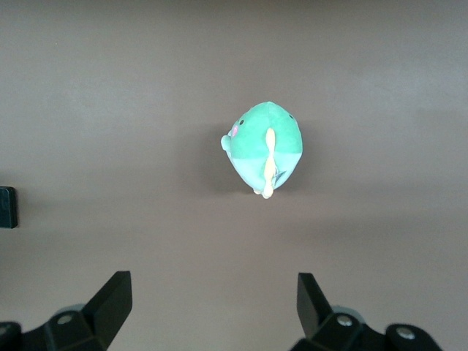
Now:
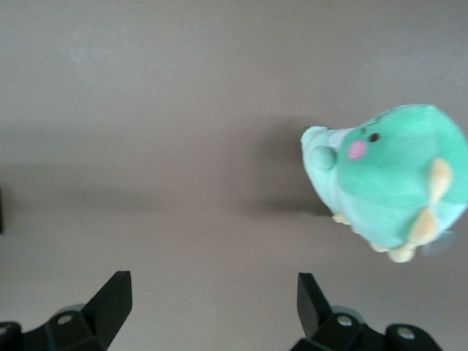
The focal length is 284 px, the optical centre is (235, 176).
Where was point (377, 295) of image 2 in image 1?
[301, 254]
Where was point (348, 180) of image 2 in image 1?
[232, 149]
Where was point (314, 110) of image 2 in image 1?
[232, 118]
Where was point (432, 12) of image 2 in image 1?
[299, 51]
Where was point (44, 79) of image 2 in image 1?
[50, 111]
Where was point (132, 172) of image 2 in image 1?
[111, 171]
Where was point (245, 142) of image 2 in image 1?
[188, 144]
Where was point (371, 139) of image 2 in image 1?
[240, 123]
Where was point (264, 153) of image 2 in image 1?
[202, 150]
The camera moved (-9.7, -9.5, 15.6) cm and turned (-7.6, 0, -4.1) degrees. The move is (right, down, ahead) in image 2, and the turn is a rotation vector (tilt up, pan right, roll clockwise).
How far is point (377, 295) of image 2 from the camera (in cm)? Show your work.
Same point in image 1: (301, 254)
Lens distortion: small
With the camera's turn undone = (301, 254) rotated by (7.6, 0, 4.1) degrees = (295, 219)
Parallax in x = 295 − 377 = -82 px
Pixels from centre = 295 − 235 = 60 px
Depth = (focal length × move right − pixels from centre × move ahead) ÷ parallax = (284 × (-9.7) − 60 × 15.6) ÷ (-82) = (-2754.8 − 936) ÷ (-82) = -3690.8 ÷ (-82) = 45.0 cm
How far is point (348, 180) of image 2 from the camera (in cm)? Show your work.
Same point in image 1: (232, 149)
Lens distortion: small
With the camera's turn undone = (232, 149) rotated by (7.6, 0, 4.1) degrees = (235, 110)
Parallax in x = 235 − 348 = -113 px
Pixels from centre = 235 − 235 = 0 px
Depth = (focal length × move right − pixels from centre × move ahead) ÷ parallax = (284 × (-9.7) − 0 × 15.6) ÷ (-113) = (-2754.8 − 0) ÷ (-113) = -2754.8 ÷ (-113) = 24.4 cm
